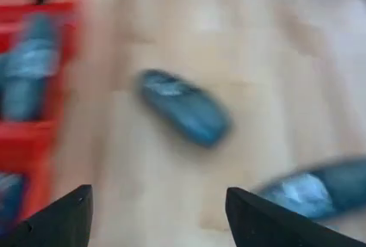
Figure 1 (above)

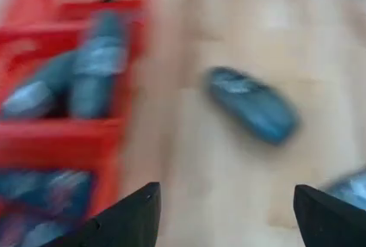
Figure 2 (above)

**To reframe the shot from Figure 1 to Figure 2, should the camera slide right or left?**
left

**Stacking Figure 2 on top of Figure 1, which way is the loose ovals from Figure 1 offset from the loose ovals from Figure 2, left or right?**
left

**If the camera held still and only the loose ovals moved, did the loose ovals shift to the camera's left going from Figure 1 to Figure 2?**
no

